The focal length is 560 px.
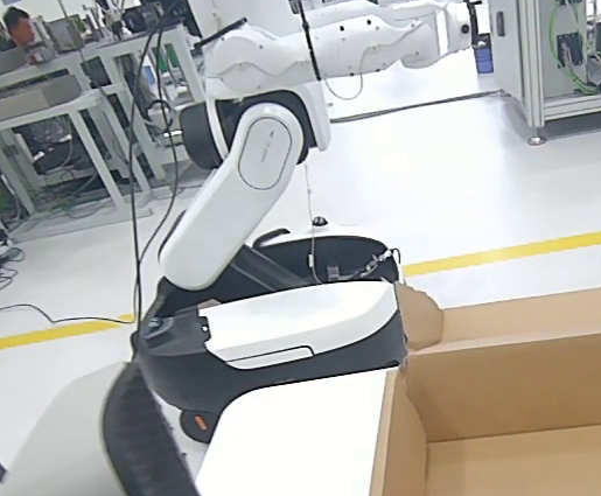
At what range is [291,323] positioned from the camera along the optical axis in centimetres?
133.1

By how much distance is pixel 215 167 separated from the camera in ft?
4.624

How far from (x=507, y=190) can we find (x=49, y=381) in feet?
6.445

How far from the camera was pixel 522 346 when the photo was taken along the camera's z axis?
1.090ft

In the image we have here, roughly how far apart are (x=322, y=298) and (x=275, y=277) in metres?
0.191

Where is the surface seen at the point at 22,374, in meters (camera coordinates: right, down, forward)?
(-1.021, 0.468, 2.234)

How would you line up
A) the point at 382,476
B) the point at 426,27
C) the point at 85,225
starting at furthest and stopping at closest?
the point at 85,225, the point at 426,27, the point at 382,476

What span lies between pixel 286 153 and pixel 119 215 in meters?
2.422

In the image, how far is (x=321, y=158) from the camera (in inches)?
138.91

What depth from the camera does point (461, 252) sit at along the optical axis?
6.872 feet

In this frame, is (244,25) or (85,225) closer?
(244,25)

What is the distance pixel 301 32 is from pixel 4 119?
292.5 cm

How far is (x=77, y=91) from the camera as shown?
358.6cm

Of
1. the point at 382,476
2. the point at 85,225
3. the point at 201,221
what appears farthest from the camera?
the point at 85,225

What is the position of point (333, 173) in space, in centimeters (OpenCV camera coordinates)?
(18.3, -39.3, 320.7)

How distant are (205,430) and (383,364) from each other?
50.6 centimetres

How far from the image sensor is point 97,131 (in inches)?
151.00

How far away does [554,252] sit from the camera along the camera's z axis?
6.224 feet

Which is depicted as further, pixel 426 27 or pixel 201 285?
pixel 201 285

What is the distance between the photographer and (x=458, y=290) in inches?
73.49

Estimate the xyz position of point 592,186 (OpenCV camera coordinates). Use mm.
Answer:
(1214, -290, 2284)

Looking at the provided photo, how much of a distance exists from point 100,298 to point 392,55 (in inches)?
77.01
